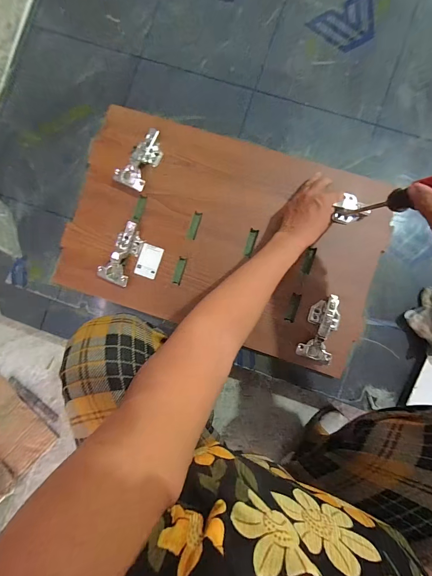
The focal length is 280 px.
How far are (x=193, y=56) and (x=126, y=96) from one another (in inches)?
5.84

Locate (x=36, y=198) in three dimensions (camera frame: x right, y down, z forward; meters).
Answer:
(-0.353, -0.176, 0.556)

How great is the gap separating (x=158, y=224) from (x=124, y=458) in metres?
0.420

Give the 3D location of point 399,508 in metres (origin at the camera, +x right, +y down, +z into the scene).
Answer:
(0.184, 0.220, 0.282)

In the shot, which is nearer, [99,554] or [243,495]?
[99,554]

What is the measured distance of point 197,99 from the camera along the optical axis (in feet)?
1.791

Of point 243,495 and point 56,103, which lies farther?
point 56,103

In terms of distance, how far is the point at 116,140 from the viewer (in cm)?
52.7

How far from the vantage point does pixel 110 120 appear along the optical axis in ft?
1.744

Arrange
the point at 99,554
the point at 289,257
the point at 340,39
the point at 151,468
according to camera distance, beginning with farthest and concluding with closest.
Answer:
the point at 340,39 → the point at 289,257 → the point at 151,468 → the point at 99,554

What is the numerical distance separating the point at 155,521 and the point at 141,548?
17mm

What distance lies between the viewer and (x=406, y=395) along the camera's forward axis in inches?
19.94

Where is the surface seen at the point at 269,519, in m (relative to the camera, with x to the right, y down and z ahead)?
(0.039, 0.171, 0.208)

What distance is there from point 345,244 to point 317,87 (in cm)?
30.2

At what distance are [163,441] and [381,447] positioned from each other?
25.3 cm

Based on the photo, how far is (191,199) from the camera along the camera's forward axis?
1.720 feet

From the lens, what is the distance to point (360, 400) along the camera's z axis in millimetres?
516

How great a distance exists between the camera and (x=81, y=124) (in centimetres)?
54.6

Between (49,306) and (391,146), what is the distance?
28.49 inches

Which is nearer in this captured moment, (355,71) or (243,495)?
(243,495)

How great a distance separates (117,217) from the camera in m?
0.532

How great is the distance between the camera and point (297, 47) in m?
0.531

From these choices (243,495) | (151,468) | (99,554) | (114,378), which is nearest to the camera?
(99,554)
